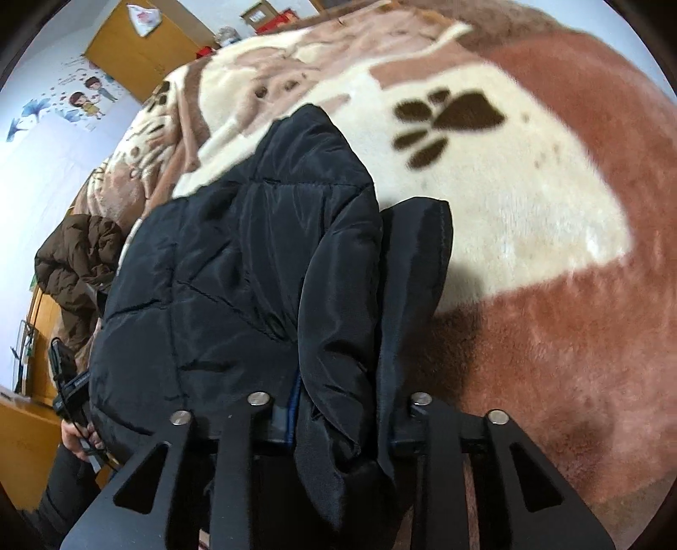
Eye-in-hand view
Could you estimate how far the point at (493, 312) is from the camera?

Approximately 13.6 cm.

Who's farther from the camera here, the point at (465, 152) or the point at (327, 105)?

The point at (327, 105).

What's the distance to the point at (526, 325) from the camera position?

Approximately 11.9 cm.

Along the viewing direction, how far away is the point at (359, 413)?

Approximately 8.9 cm.

Need the farther of the point at (537, 194) and the point at (406, 168) from the camera.

The point at (406, 168).

